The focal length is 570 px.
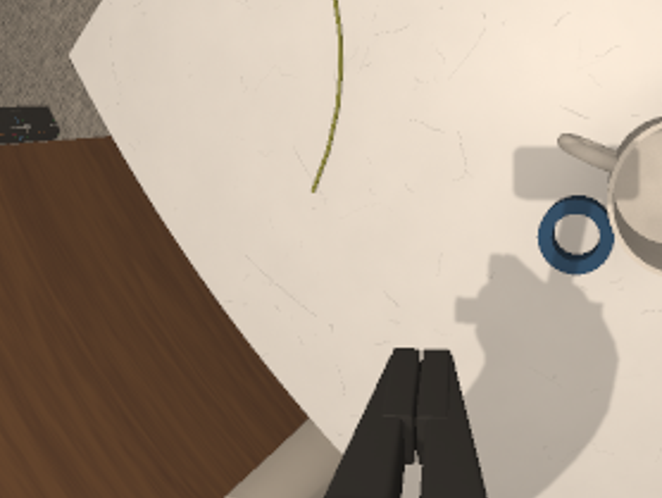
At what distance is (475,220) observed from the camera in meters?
0.395

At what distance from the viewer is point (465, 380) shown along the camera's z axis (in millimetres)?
429

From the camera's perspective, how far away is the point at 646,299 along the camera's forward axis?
0.350m

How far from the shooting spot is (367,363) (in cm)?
46.6

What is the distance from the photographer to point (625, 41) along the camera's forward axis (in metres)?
0.316
